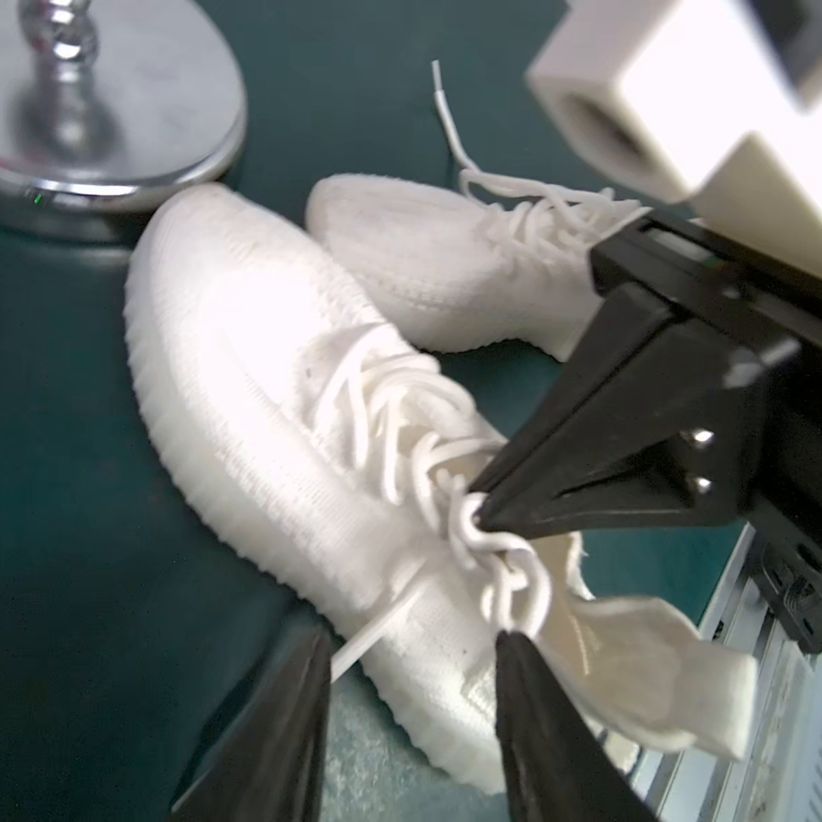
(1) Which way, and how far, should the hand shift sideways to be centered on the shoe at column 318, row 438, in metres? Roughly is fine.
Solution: Left 0.03 metres.
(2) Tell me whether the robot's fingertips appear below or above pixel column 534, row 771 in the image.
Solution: Above.
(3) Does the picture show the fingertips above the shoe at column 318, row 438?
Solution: No.
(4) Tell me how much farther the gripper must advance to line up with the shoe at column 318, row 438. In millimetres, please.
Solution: 66 millimetres.
